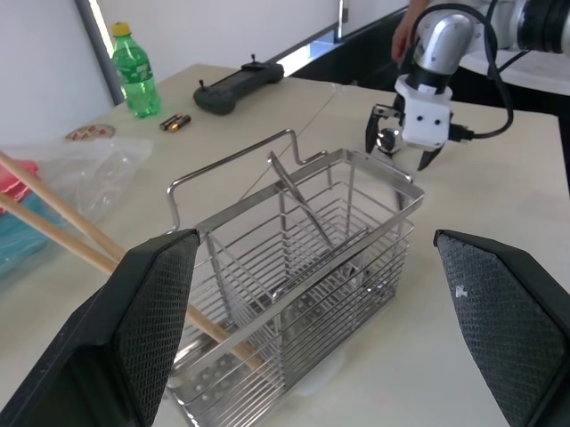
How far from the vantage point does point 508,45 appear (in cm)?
36.3

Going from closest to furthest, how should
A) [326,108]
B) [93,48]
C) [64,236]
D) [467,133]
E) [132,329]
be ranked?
[132,329], [64,236], [467,133], [326,108], [93,48]

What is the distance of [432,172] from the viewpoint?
474mm

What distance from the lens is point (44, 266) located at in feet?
1.290

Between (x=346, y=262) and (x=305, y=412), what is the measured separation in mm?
131

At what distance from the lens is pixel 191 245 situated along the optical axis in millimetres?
96

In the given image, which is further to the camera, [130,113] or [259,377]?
[130,113]

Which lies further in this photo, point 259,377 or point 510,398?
point 259,377

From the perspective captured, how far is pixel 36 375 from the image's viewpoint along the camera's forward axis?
0.176ft

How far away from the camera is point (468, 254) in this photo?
0.278 feet

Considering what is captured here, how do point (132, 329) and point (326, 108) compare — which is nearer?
point (132, 329)

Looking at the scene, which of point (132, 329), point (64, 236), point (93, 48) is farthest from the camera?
point (93, 48)

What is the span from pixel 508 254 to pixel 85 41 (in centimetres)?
102.8

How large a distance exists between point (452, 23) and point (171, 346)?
39.7cm

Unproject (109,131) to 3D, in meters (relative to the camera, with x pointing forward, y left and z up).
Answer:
(0.624, 0.308, 0.151)

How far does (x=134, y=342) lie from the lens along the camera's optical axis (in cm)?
6.2

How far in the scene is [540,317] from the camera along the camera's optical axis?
61mm

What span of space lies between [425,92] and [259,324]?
33.9cm

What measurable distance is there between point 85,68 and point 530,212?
97.2 centimetres

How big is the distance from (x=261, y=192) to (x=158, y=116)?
0.506 meters

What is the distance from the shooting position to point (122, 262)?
7.2 cm

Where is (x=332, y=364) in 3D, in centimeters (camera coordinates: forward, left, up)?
(29.3, -4.2, -12.5)

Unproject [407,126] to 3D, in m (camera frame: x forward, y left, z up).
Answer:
(0.374, -0.134, 0.095)
